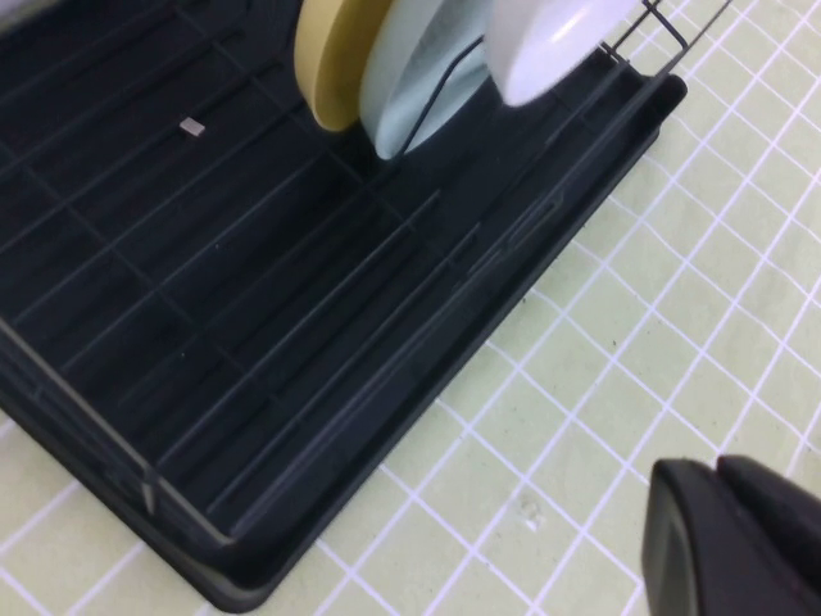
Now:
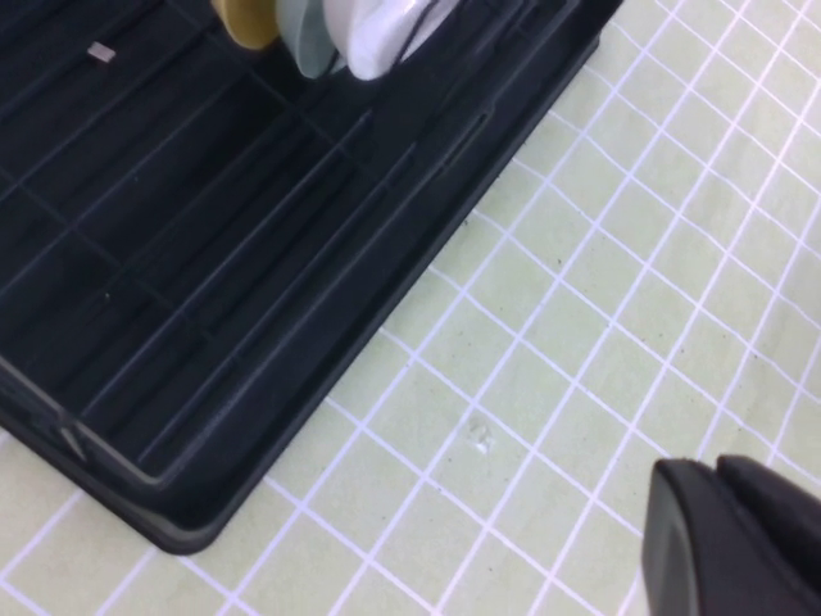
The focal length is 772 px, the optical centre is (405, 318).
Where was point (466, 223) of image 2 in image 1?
[524, 301]
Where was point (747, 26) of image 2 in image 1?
[805, 122]
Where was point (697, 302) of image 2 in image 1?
[751, 391]
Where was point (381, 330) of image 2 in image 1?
[437, 401]
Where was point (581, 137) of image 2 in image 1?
[639, 223]
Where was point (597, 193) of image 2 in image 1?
[653, 277]
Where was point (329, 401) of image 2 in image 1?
[383, 468]
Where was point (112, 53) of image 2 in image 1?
[201, 128]
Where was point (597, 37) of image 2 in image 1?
[657, 129]
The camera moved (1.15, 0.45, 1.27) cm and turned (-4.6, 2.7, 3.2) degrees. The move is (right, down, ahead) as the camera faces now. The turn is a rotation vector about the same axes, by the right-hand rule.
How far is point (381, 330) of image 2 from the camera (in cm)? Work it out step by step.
Same point in image 1: (437, 401)
Lens distortion: small
With the camera's turn undone = (437, 401) rotated by (4.6, -2.7, -3.2) degrees = (403, 338)
Shift in x = 403 − 381 = 22 px
Pixels from centre = 403 − 405 = -2 px
Depth = (focal length × move right − pixels from centre × move ahead) ÷ shift = (772 × 1.15 − (-2) × 1.27) ÷ 22 = (887.8 − (-2.54)) ÷ 22 = 890.34 ÷ 22 = 40.5 cm
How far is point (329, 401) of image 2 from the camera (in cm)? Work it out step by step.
Same point in image 1: (383, 468)
Lens distortion: small
With the camera's turn undone = (383, 468) rotated by (4.6, -2.7, -3.2) degrees = (354, 407)
Shift in x = 354 − 329 = 25 px
Pixels from centre = 354 − 405 = -51 px
Depth = (focal length × move right − pixels from centre × move ahead) ÷ shift = (772 × 1.15 − (-51) × 1.27) ÷ 25 = (887.8 − (-64.77)) ÷ 25 = 952.57 ÷ 25 = 38.1 cm
